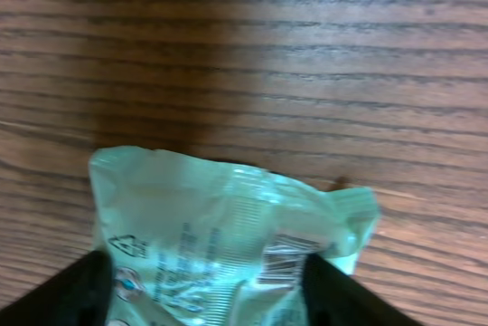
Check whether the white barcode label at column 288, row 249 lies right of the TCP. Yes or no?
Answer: yes
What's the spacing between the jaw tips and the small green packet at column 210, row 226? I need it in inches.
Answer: 0.7 in
